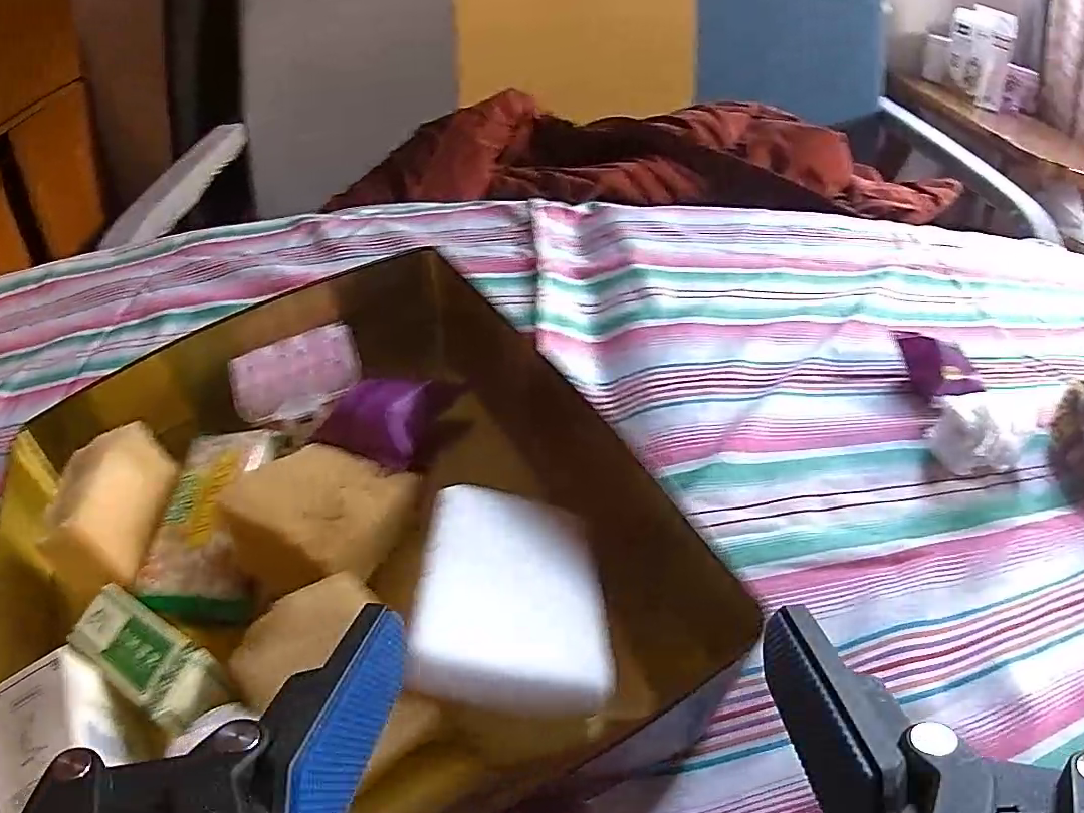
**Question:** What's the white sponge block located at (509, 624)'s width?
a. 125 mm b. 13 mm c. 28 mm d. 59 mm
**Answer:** d

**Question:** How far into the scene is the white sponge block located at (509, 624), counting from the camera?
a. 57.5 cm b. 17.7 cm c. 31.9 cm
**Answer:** b

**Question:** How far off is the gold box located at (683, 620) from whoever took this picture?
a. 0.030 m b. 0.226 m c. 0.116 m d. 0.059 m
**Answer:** b

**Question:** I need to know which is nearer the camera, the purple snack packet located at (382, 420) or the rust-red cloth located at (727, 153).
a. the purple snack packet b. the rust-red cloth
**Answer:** a

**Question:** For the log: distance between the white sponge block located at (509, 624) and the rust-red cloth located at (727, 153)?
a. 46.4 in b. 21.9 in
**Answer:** b

